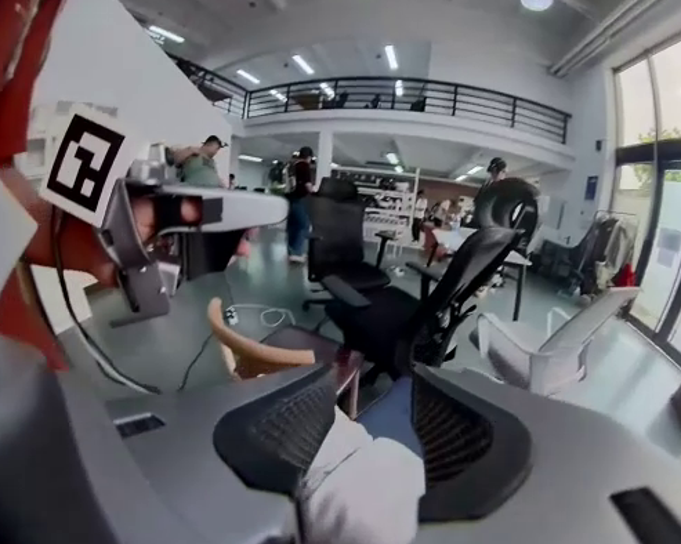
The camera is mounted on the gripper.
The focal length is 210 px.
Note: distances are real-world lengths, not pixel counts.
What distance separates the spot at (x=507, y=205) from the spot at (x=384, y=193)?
Approx. 4.24 m
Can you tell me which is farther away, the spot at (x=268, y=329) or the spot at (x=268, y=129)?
The spot at (x=268, y=129)
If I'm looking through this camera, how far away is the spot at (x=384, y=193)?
Approx. 4.42 m
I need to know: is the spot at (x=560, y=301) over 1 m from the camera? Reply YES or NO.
YES
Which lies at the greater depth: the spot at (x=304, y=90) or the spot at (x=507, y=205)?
The spot at (x=304, y=90)
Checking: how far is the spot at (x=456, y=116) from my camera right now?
Approx. 3.14 m
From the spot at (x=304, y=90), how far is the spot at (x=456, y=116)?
Approx. 3.76 m
